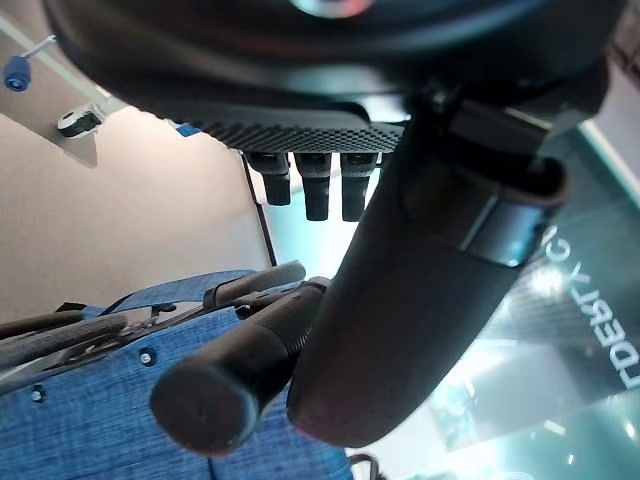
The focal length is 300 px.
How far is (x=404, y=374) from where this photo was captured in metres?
0.07

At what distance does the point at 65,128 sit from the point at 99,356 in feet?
3.31

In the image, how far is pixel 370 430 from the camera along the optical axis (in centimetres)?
7.7

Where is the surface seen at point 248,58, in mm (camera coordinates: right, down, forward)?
(-15, -33, 51)

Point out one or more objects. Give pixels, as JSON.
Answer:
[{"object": "black grip", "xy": [230, 380]}]

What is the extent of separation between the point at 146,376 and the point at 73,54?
0.32 meters

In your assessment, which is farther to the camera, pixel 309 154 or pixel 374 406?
pixel 309 154

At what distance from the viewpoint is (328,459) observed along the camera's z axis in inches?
9.34

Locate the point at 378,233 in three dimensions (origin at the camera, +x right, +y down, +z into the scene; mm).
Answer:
(9, -4, 61)

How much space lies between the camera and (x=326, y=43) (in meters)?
0.05

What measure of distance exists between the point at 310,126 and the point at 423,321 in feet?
0.16

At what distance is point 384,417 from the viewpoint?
0.07 m

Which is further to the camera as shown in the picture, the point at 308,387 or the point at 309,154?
the point at 309,154

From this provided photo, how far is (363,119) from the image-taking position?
0.07m

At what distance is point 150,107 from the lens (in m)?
0.06

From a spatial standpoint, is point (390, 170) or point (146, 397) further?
point (146, 397)

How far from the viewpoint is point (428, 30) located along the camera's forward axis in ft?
0.16

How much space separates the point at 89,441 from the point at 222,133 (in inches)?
14.28
